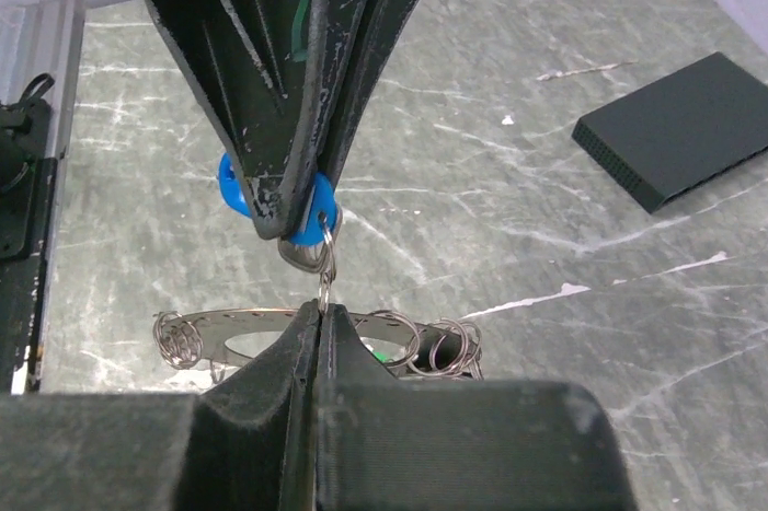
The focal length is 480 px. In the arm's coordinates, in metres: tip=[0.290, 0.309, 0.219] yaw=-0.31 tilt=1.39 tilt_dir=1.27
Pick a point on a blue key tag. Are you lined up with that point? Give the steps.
Blue key tag: pixel (227, 184)
Spot straight below the gripper: (359, 432)
Error right in the image: about -0.030 m
Error up in the image: about 0.037 m
Image right, in the arm's axes = (cos(yaw), sin(yaw)) = (cos(-0.31), sin(-0.31)) = (0.952, -0.305)
Image up, in the arm's axes = (-sin(yaw), cos(yaw)) = (0.305, 0.952)
Move = error right * image right + error up * image up = -0.030 * (0.952, -0.305) + 0.037 * (0.305, 0.952) = (-0.017, 0.044) m
Goal = tip + move = (0.290, 0.309) + (-0.017, 0.044) = (0.273, 0.353) m
Length of the move = sqrt((-0.017)^2 + 0.044^2) = 0.047 m
Lined up (within 0.02 m)? 0.047 >= 0.02, so no
